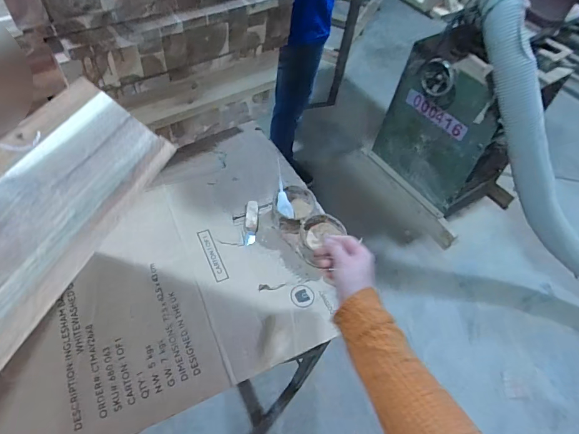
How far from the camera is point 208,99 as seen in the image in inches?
28.57

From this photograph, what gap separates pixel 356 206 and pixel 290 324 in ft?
3.752

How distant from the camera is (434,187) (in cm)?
165.8

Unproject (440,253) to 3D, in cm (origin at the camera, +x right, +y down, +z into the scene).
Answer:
(68.6, 16.6, 169.3)

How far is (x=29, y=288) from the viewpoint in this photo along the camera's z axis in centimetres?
22.9

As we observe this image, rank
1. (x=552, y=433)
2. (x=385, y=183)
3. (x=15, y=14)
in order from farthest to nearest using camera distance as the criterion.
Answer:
(x=385, y=183), (x=552, y=433), (x=15, y=14)

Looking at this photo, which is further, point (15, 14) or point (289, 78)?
point (289, 78)

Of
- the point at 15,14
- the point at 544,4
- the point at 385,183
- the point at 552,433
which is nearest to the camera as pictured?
the point at 15,14

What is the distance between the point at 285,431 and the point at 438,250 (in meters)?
1.024

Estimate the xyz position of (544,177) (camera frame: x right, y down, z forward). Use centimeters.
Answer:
(83.1, -13.1, 123.1)

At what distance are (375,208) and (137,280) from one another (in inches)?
48.26

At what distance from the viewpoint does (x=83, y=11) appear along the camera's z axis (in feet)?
1.602

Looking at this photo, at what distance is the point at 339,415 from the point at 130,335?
0.913m

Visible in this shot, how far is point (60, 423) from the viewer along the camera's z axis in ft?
1.518

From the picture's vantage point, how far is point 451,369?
1442 mm

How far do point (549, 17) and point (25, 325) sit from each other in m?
1.513

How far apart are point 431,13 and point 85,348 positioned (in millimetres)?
1270

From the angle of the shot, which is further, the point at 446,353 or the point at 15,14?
the point at 446,353

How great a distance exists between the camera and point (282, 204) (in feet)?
2.230

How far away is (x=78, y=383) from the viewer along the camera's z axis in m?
0.495

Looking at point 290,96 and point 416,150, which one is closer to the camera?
point 290,96

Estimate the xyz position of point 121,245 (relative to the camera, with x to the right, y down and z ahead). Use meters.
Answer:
(-0.305, 0.052, 0.632)

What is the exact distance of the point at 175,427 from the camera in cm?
116.7
